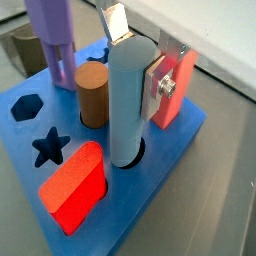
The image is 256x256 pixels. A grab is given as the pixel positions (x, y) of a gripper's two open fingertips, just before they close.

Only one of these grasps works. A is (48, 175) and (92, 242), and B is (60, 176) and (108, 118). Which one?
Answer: A

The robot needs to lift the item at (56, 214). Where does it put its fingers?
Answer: [[47, 227], [106, 163]]

